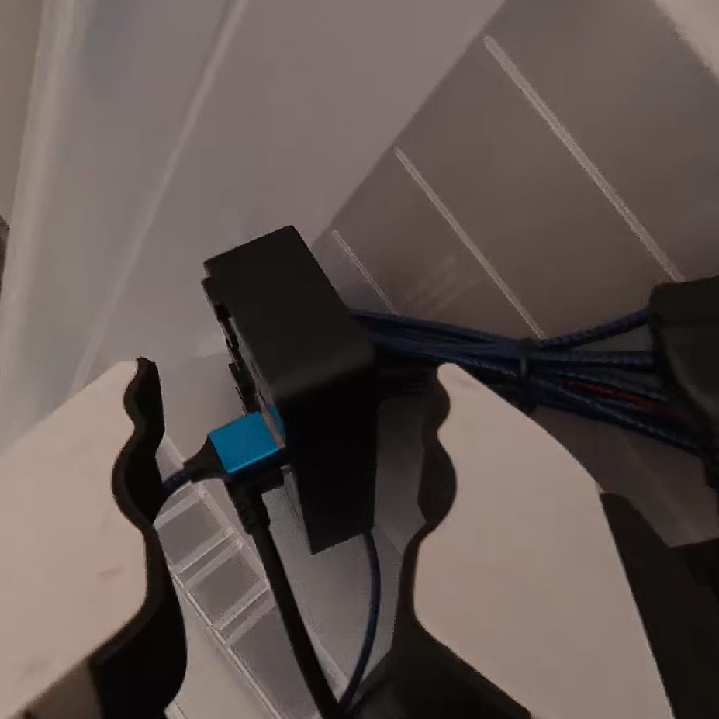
> For this image, determine the depth of the surface at [364, 222]. Tell me briefly.
Depth: 7.6 inches.
> How far does the camera sit from the surface at [684, 663]? Tell me briefly.
Somewhere near 2.7 inches.
> Looking at this photo, what's the depth of the surface at [509, 496]? Tell me briefly.
Roughly 3.6 inches.
> what depth is the surface at [706, 316] at
Tell me briefly.
It's roughly 5.0 inches from the lens.
> Camera-to-surface at [399, 551] range? Tell me briefly.
Around 9.8 inches.
> camera to the surface at [251, 603] distance pls
Tell me briefly.
Its depth is about 8.3 inches.
> Give me the range from the camera to the surface at [106, 357]. Tell me briefly.
Maybe 9.2 inches.
